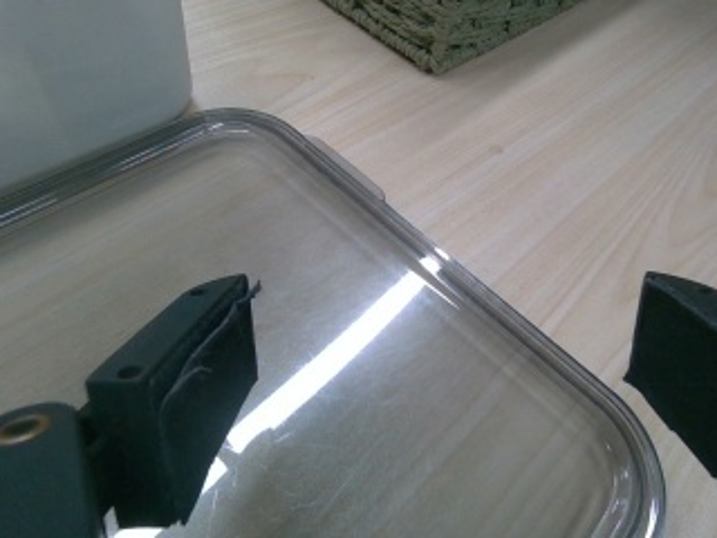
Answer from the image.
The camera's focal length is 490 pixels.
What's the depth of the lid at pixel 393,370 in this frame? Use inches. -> Somewhere near 5.7 in.
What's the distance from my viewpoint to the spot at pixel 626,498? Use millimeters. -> It's roughly 129 mm from the lens.
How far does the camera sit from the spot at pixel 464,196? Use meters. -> 0.190 m.
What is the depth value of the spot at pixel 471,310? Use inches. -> 6.3 in from the camera.
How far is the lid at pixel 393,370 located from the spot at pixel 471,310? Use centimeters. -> ~3.5 cm
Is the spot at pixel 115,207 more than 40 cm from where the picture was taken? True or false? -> False
